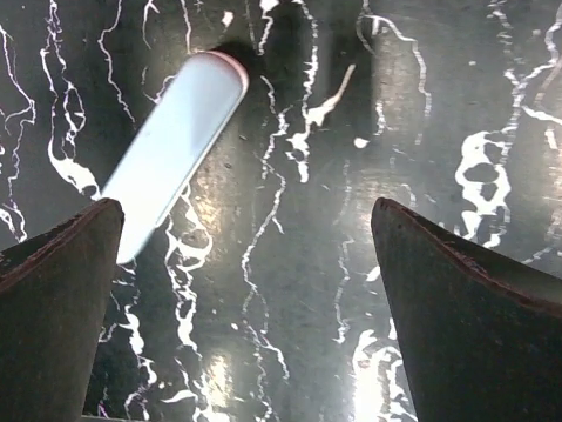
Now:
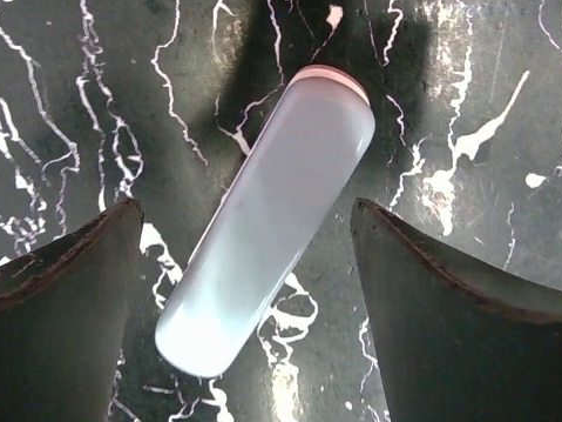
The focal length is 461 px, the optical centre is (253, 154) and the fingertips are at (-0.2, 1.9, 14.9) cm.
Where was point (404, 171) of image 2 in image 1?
[273, 132]
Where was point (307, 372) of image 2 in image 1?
[203, 296]
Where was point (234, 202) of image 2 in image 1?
[143, 132]
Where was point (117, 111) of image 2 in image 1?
[69, 77]
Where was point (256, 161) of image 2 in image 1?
[160, 106]
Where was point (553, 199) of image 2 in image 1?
[372, 156]
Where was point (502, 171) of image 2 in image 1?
[339, 135]
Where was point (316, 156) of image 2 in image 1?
[200, 104]
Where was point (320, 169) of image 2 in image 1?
[202, 113]
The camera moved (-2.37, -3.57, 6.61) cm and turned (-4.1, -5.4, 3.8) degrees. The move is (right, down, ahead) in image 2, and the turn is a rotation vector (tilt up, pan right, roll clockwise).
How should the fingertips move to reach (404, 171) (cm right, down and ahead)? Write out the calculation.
In image 1: (273, 132)
Lens distortion: small
Without the rotation = (273, 132) rotated by (4.1, 5.4, -3.8) degrees = (314, 96)
Parallax in x = 314 − 404 = -90 px
Pixels from centre = 314 − 253 = 61 px
Depth = (focal length × move right − pixels from centre × move ahead) ÷ parallax = (461 × (-2.37) − 61 × 6.61) ÷ (-90) = (-1092.57 − 403.21) ÷ (-90) = -1495.78 ÷ (-90) = 16.6 cm
Right of the camera = (x − centre x) × depth ÷ focal length = (404 − 253) × 16.6 ÷ 461 = 5.4 cm
Down from the camera = (y − centre y) × depth ÷ focal length = (171 − 154) × 16.6 ÷ 461 = 0.6 cm
From the fingertips = (right, down, depth) − fingertips = (5.4, 0.6, 16.6) − (-0.2, 1.9, 14.9) = (5.6, -1.3, 1.7) cm
Between the fingers? no
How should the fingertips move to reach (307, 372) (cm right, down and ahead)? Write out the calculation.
In image 1: (203, 296)
Lens distortion: small
Without the rotation = (203, 296) rotated by (4.1, 5.4, -3.8) degrees = (255, 262)
Parallax in y = 262 − 372 = -110 px
Pixels from centre = 262 − 154 = 108 px
Depth = (focal length × move down − pixels from centre × move ahead) ÷ parallax = (461 × (-3.57) − 108 × 6.61) ÷ (-110) = (-1645.77 − 713.88) ÷ (-110) = -2359.65 ÷ (-110) = 21.5 cm
Right of the camera = (x − centre x) × depth ÷ focal length = (307 − 253) × 21.5 ÷ 461 = 2.5 cm
Down from the camera = (y − centre y) × depth ÷ focal length = (372 − 154) × 21.5 ÷ 461 = 10.2 cm
From the fingertips = (right, down, depth) − fingertips = (2.5, 10.2, 21.5) − (-0.2, 1.9, 14.9) = (2.7, 8.3, 6.6) cm
Between the fingers? no
